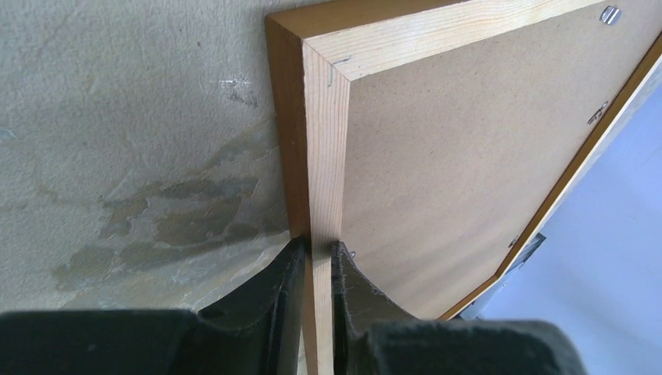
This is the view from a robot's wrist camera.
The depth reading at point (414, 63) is 12.1 centimetres.
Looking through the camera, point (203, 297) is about 14.9 centimetres away.
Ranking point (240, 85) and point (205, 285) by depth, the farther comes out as point (205, 285).
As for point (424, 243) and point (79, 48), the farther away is point (424, 243).
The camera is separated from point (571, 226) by 60.6 centimetres.
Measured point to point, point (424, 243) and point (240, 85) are 18.6 centimetres apart.
